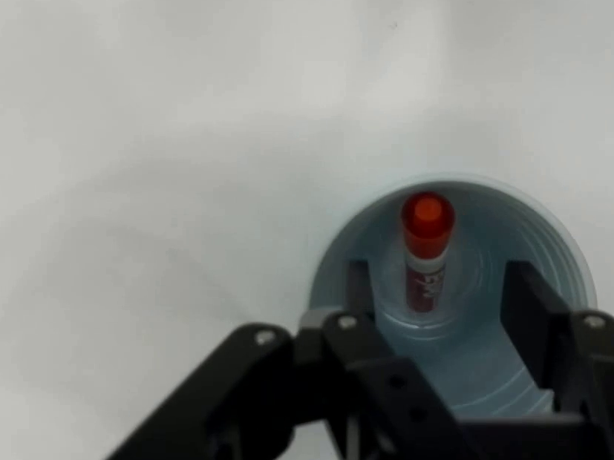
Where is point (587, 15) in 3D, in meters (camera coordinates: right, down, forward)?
(0.145, -0.111, 0.274)

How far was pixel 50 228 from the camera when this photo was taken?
1.034 feet

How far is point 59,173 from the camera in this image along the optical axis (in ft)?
1.02

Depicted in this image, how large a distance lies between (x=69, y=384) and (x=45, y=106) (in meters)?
0.16

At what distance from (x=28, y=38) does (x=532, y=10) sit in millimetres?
269

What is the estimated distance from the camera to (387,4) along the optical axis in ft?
0.93

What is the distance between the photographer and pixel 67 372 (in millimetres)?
323

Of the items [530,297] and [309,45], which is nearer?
[530,297]

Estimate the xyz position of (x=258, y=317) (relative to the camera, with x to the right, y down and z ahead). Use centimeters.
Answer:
(-2.7, 4.9, 30.8)

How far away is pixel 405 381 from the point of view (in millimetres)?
96

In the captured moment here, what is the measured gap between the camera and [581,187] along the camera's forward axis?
0.28m

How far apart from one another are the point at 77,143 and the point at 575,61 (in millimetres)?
271

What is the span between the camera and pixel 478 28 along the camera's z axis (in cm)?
28.0

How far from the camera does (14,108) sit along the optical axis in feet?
1.02

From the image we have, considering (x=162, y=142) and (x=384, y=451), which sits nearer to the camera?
(x=384, y=451)

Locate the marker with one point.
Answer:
(428, 248)

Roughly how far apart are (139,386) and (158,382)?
0.039ft

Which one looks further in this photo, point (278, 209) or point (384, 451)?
point (278, 209)
